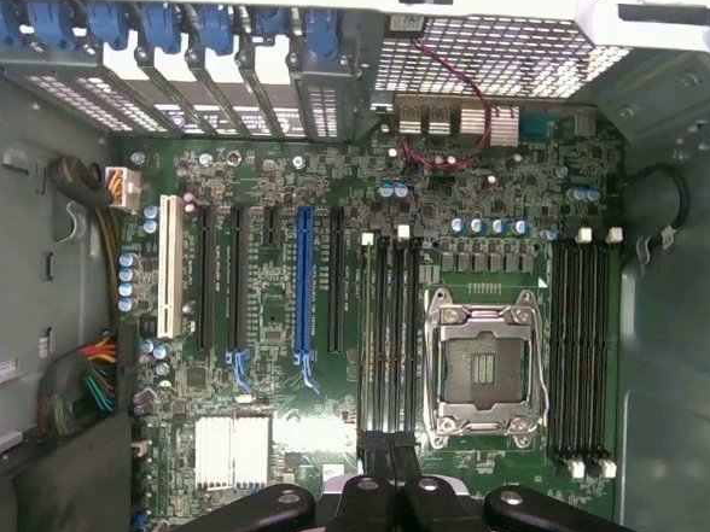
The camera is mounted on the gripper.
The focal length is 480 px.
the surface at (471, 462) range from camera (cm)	30.6
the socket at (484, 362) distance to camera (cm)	30.3
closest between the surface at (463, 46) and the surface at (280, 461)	surface at (463, 46)
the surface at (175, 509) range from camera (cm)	30.0
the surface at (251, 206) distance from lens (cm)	30.2
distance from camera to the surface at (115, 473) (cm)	25.7
